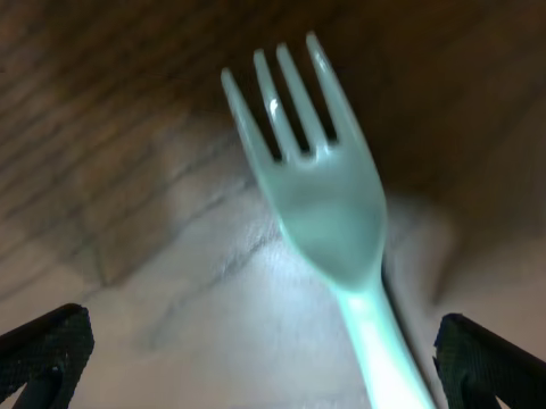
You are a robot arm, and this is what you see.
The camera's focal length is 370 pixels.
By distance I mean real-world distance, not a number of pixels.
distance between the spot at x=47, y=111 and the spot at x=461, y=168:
3.7 inches
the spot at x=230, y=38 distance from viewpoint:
2.9 inches
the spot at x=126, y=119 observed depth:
3.2 inches
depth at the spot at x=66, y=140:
3.3 inches
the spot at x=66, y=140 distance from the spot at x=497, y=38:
3.7 inches
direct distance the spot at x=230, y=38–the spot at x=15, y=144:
2.2 inches
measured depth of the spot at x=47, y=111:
3.2 inches
